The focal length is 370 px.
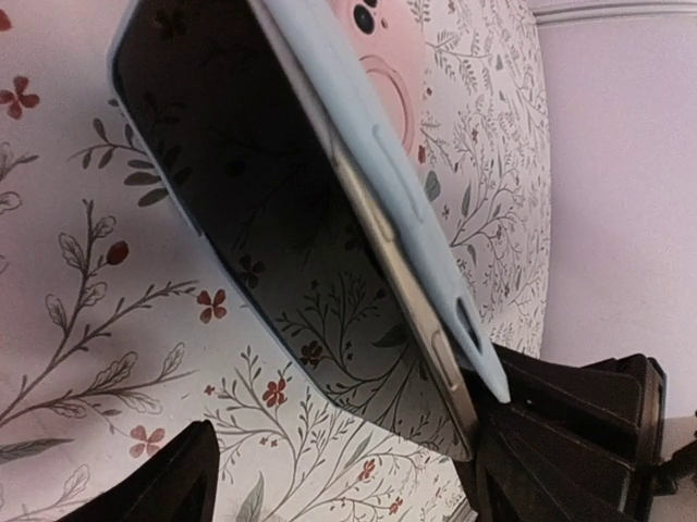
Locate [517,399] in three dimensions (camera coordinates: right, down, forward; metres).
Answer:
(0.054, 0.045, 0.103)

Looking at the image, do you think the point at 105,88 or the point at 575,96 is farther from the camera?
the point at 575,96

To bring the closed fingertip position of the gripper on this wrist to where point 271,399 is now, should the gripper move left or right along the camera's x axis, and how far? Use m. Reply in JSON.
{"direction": "left", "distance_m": 0.031}

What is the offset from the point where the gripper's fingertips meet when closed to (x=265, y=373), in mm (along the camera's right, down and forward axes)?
(-33, -4, 49)

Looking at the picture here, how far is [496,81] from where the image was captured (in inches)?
12.95

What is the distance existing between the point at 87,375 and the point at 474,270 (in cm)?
27.9

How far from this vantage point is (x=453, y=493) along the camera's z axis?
0.338 m

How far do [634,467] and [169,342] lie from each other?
161 mm

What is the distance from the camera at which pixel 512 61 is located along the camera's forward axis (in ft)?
1.251

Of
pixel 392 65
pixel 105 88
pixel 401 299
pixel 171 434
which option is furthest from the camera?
pixel 392 65

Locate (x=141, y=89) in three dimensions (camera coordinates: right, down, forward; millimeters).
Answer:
(-54, -44, 81)

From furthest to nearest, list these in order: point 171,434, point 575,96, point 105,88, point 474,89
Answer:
1. point 575,96
2. point 474,89
3. point 171,434
4. point 105,88

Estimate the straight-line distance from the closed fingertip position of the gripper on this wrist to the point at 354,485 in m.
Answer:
0.134

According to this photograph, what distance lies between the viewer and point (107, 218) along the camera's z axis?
93 mm

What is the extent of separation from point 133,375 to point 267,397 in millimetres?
59

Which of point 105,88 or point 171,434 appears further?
point 171,434

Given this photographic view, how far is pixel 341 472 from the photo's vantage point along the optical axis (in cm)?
18.5

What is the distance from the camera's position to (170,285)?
111 mm

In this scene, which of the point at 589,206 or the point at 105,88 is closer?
the point at 105,88

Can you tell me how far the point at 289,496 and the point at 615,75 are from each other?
750 millimetres

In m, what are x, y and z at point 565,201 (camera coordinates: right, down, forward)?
(0.394, -0.097, 0.580)

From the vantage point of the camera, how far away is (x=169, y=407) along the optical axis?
0.111m

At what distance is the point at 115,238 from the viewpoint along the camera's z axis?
9.6 cm

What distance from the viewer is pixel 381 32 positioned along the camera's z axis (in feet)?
0.539

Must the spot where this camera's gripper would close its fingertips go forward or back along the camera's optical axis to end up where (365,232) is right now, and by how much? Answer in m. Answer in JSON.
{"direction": "back", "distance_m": 0.034}

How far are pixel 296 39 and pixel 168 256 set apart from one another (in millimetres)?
88

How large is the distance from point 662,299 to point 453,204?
0.532 m
